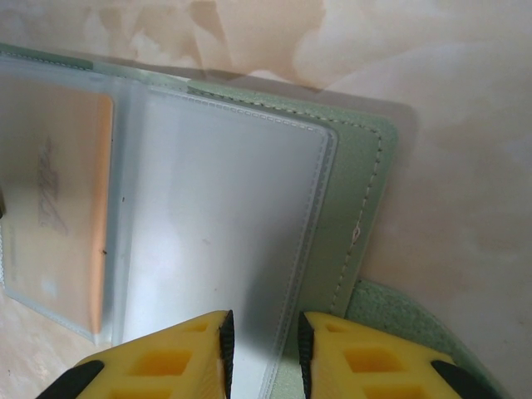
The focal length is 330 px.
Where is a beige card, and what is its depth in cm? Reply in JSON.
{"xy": [56, 126], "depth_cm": 11.0}
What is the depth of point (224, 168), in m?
0.091
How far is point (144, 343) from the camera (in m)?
0.071
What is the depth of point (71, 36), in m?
0.114
